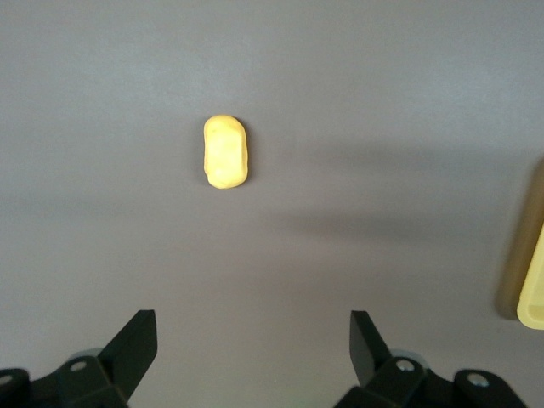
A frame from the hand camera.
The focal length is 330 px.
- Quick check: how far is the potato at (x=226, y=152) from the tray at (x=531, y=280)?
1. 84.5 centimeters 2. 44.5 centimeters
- 2
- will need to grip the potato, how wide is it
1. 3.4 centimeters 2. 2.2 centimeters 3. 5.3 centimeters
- 3
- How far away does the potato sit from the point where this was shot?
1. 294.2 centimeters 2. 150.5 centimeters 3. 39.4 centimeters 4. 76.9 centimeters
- 3
